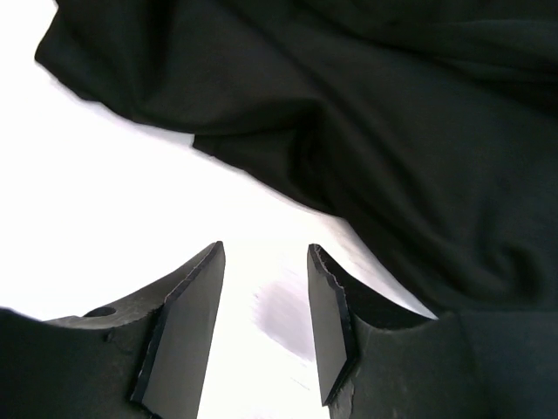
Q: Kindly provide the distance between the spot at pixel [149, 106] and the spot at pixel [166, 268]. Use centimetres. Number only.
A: 10.2
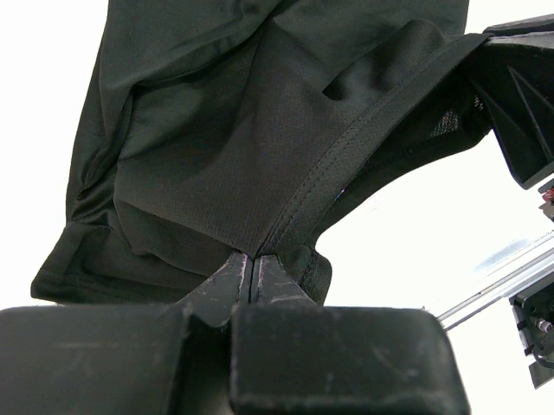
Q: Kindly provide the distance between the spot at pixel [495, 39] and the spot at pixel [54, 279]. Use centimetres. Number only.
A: 29.1
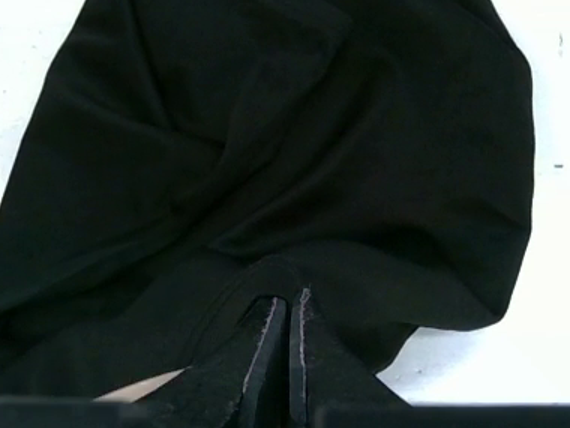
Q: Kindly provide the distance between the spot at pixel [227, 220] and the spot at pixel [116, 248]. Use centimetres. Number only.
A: 6.1
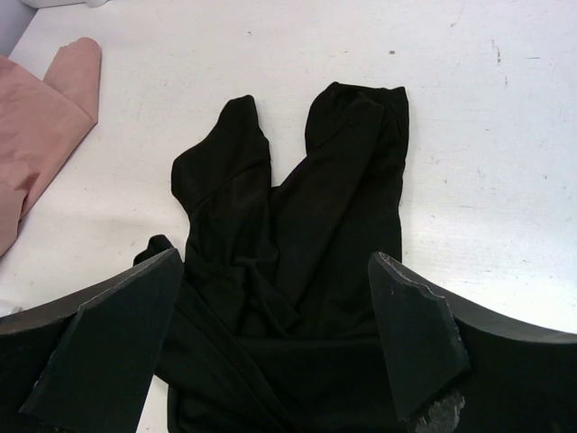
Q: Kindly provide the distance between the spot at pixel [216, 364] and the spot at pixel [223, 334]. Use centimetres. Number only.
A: 2.5
